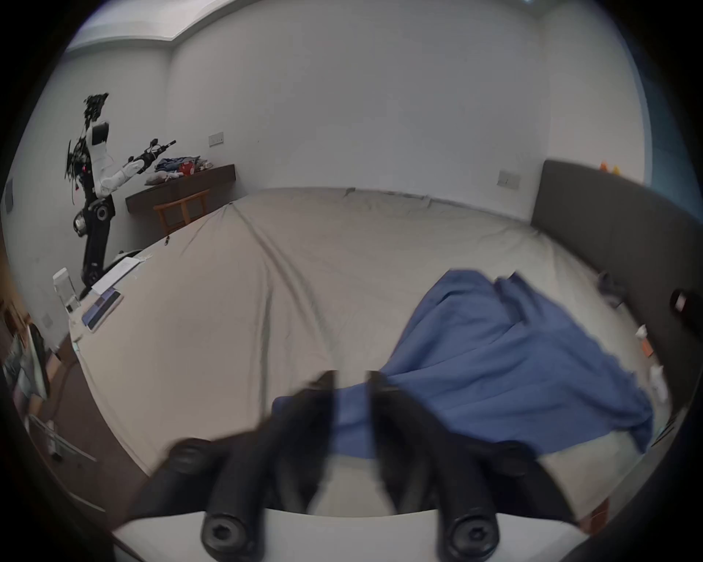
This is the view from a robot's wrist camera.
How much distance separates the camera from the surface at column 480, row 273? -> 437 mm
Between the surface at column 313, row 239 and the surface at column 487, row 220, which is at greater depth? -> the surface at column 487, row 220
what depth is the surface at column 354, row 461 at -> 162 mm
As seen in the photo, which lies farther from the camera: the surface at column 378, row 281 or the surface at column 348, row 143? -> the surface at column 348, row 143
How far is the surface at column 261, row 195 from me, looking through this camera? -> 1193 mm
